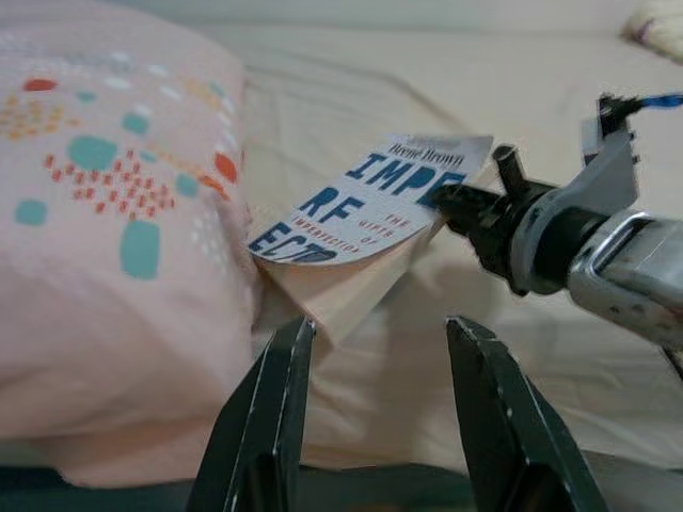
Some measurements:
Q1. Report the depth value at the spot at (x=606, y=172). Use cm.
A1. 26.2

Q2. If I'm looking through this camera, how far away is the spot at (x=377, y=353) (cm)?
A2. 36.2

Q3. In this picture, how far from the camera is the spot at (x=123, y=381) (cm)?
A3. 24.9

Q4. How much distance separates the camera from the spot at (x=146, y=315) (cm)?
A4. 24.9

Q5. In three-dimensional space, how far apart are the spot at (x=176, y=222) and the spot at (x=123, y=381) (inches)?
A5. 4.0

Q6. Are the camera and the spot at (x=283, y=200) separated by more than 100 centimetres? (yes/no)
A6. No

